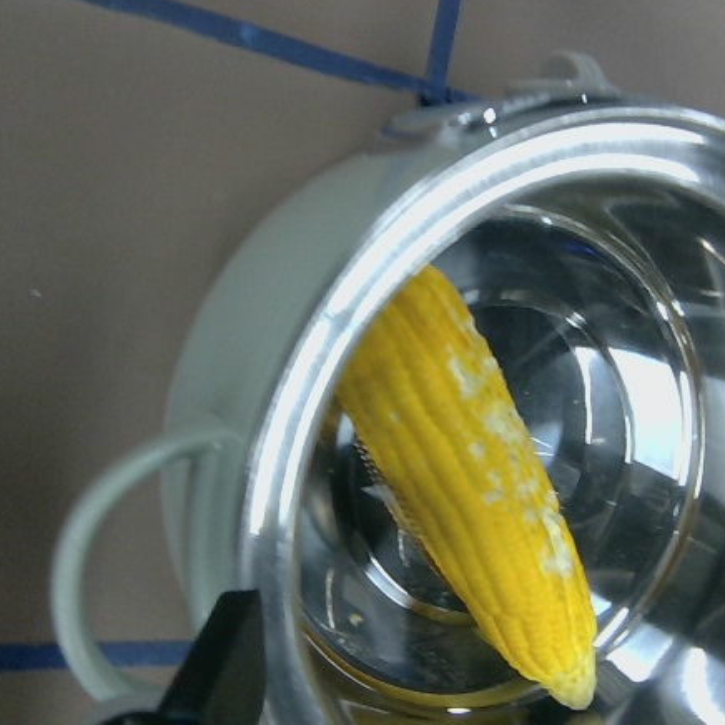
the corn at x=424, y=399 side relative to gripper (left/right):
left
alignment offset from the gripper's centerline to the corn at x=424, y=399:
1.5cm to the left / 2.3cm up
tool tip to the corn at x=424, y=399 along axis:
9.6cm
